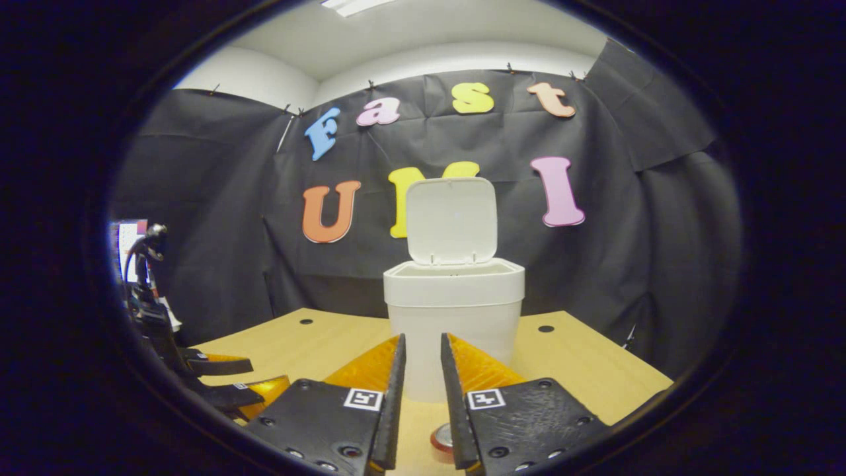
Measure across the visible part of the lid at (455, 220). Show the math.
Real size ~ 18.8 cm
Edges: (406, 222), (496, 220)
Size in pixels = sqrt((496 - 406)**2 + (222 - 220)**2) = 90 px
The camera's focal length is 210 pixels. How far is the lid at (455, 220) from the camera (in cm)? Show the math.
Distance = focal length * real size / size in pixels = 210 * 18.8 / 90 = 43.9 cm
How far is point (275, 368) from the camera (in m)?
0.324
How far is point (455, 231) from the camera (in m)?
0.429
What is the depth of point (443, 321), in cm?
25.3
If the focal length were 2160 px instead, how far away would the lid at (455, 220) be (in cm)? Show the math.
Distance = focal length * real size / size in pixels = 2160 * 18.8 / 90 = 451.2 cm
